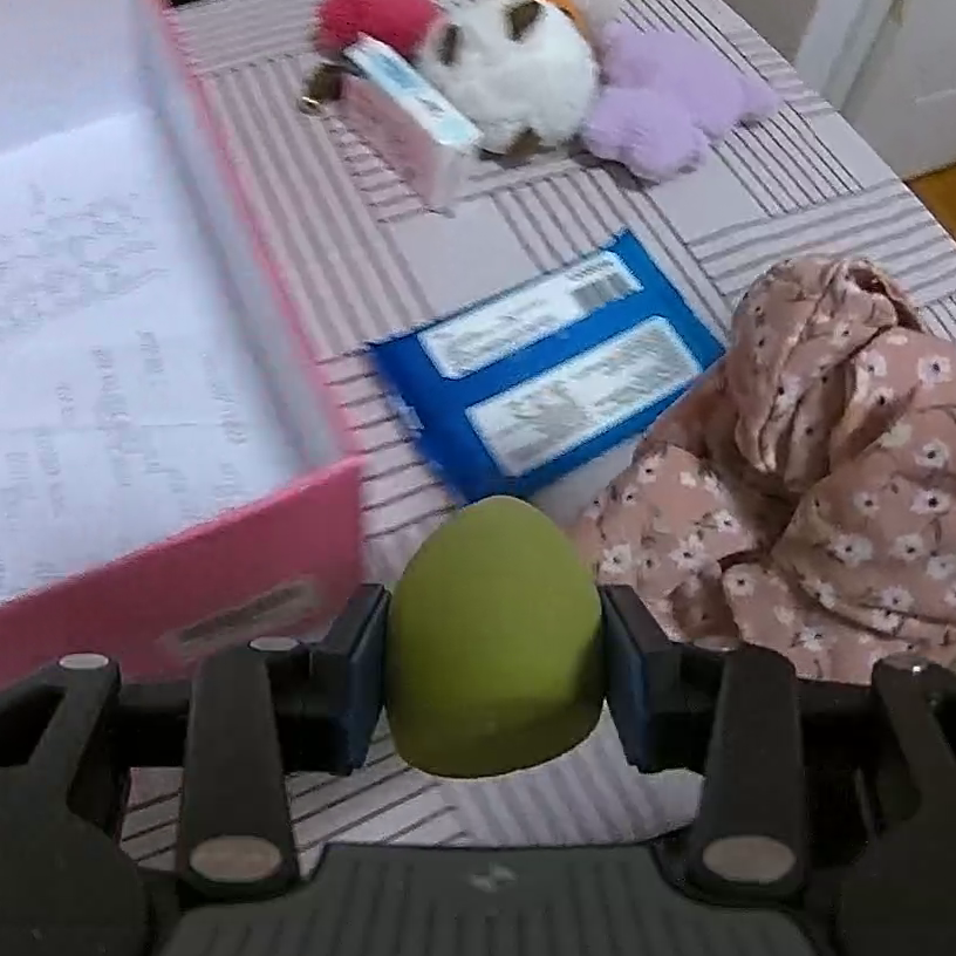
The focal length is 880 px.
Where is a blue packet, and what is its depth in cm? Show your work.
Pixel: (555, 371)
Endpoints: (515, 289), (598, 456)
Size in pixels = √((598 − 515)² + (456 − 289)²) = 186 px
Actual size ≈ 7.5 cm
Depth = focal length × actual size / size in pixels = 880 × 7.5 / 186 = 35.5 cm
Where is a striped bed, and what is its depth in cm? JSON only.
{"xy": [819, 149], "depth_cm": 44.7}
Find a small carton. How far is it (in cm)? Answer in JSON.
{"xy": [415, 120], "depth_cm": 36.2}
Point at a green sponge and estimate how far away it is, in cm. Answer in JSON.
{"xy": [497, 635], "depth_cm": 13.5}
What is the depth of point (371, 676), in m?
0.131
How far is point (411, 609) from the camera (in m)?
0.143
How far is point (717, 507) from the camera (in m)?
0.160
